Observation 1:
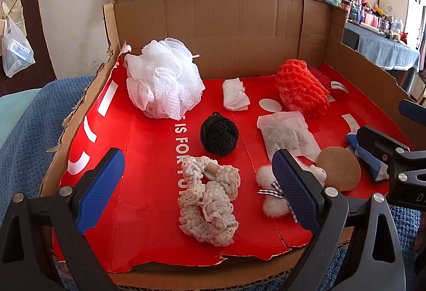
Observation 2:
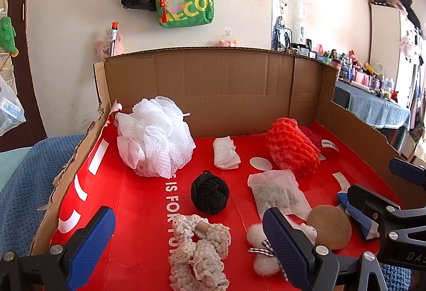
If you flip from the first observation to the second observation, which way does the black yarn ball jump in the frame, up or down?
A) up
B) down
B
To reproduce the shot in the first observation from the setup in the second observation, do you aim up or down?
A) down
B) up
A
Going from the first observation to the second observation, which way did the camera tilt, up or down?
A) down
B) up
B
